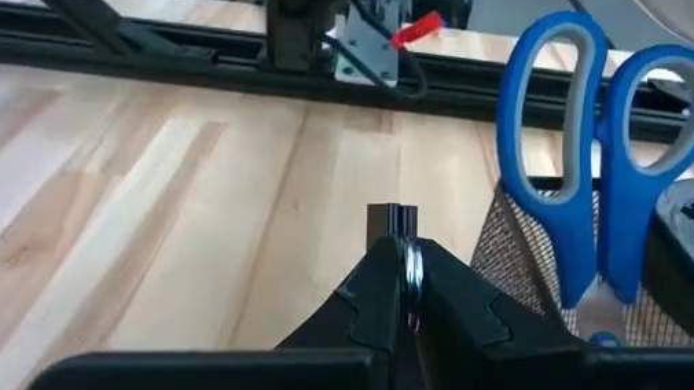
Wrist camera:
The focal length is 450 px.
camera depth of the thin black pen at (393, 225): 4.7 in
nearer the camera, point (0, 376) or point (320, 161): Point (0, 376)
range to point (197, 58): 14.2 in
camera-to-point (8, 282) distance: 9.0 in
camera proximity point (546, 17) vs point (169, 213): Point (546, 17)
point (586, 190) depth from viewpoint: 5.8 in
